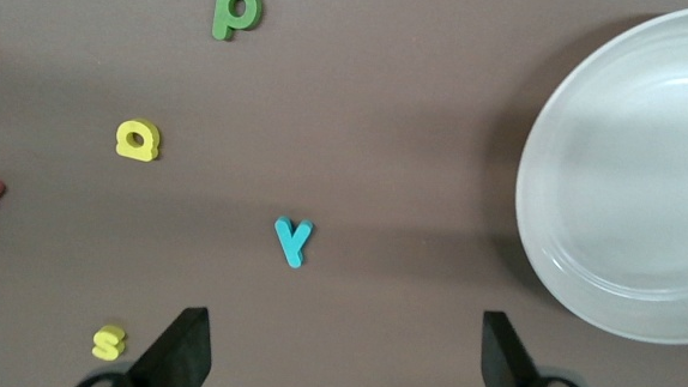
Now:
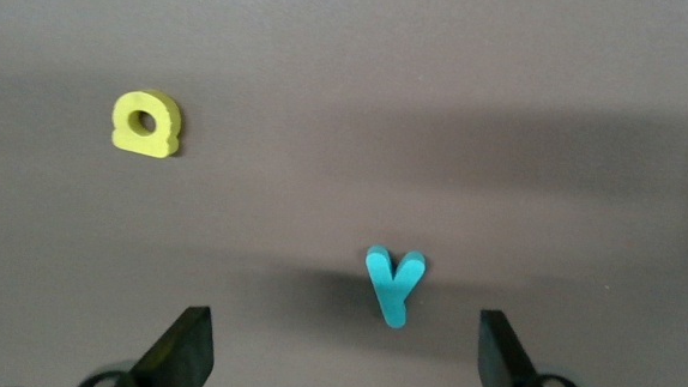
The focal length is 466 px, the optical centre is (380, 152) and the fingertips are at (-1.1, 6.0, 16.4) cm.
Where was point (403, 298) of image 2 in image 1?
[299, 248]
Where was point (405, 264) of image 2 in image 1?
[300, 227]
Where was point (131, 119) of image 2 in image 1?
[128, 137]
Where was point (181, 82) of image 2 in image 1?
[158, 114]
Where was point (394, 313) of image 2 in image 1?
[294, 258]
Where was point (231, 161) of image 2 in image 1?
[192, 163]
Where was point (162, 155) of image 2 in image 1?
[147, 159]
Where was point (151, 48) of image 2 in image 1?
[139, 93]
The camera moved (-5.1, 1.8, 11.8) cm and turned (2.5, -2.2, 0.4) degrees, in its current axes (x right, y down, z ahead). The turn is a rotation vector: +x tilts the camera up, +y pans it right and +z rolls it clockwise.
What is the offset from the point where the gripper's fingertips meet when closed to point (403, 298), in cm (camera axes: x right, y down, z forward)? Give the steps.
In image 1: (299, 248)
Lens distortion: small
Without the rotation = (299, 248) rotated by (-2.5, 2.2, -0.4) degrees = (317, 269)
Shift in x = 317 - 403 = -86 px
Pixels from centre = 317 - 380 = -63 px
Depth = (focal length · move right - pixels from centre · move ahead) / shift = (466 · (-5.1) - (-63) · 11.8) / (-86) = (-2376.6 - (-743.4)) / (-86) = -1633.2 / (-86) = 19.0 cm
Right of the camera = (x - centre x) · depth / focal length = (403 - 380) · 19.0 / 466 = 0.9 cm
Down from the camera = (y - centre y) · depth / focal length = (298 - 152) · 19.0 / 466 = 6.0 cm
From the fingertips = (right, down, depth) - fingertips = (0.9, 6.0, 19.0) - (-1.1, 6.0, 16.4) = (2.0, 0.0, 2.6) cm
Between the fingers? no
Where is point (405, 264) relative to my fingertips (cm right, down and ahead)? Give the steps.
In image 1: (300, 227)
Lens distortion: small
Without the rotation = (300, 227) rotated by (-2.5, 2.2, -0.4) degrees = (318, 248)
Shift in x = 318 - 405 = -87 px
Pixels from centre = 318 - 380 = -62 px
Depth = (focal length · move right - pixels from centre · move ahead) / shift = (466 · (-5.1) - (-62) · 11.8) / (-87) = (-2376.6 - (-731.6)) / (-87) = -1645 / (-87) = 18.9 cm
Right of the camera = (x - centre x) · depth / focal length = (405 - 380) · 18.9 / 466 = 1.0 cm
Down from the camera = (y - centre y) · depth / focal length = (264 - 152) · 18.9 / 466 = 4.5 cm
From the fingertips = (right, down, depth) - fingertips = (1.0, 4.5, 18.9) - (-1.1, 6.0, 16.4) = (2.1, -1.5, 2.5) cm
Between the fingers? no
